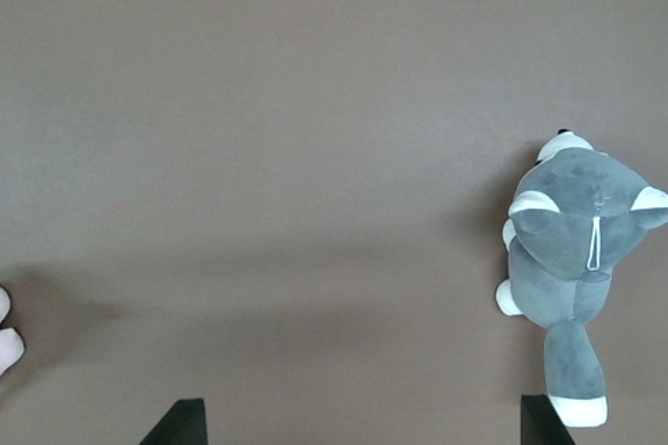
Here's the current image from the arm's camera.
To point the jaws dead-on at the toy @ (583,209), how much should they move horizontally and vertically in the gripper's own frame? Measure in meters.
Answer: Right by 0.165 meters, up by 0.029 meters.
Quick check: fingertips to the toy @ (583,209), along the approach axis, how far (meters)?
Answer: 0.276 meters.
